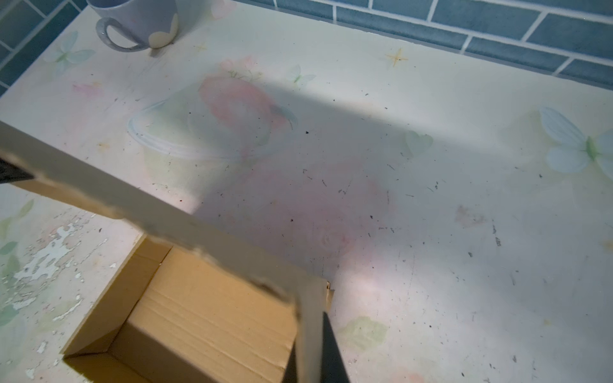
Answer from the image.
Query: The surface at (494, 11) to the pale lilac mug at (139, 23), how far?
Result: 51.4 cm
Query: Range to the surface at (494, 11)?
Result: 28.5 cm
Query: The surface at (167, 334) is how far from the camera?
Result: 23.9 cm
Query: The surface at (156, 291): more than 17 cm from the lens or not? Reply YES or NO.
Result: YES
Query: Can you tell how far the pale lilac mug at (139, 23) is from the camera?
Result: 33.9 cm
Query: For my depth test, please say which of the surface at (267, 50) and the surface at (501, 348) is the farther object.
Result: the surface at (267, 50)
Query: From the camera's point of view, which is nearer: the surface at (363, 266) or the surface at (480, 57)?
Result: the surface at (363, 266)
